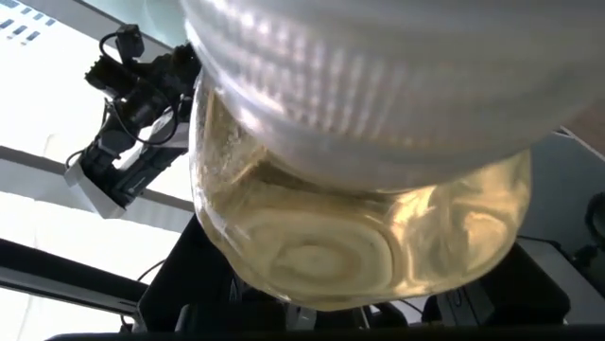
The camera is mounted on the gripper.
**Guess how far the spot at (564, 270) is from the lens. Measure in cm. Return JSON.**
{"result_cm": 79.5}

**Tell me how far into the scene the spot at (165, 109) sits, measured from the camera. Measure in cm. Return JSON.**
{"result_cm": 59.5}

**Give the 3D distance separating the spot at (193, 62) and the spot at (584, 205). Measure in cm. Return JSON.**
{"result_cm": 106.4}

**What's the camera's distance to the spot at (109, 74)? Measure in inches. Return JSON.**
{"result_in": 21.8}

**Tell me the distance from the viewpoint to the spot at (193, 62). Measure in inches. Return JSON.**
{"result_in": 22.0}

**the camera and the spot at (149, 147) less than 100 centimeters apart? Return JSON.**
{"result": true}

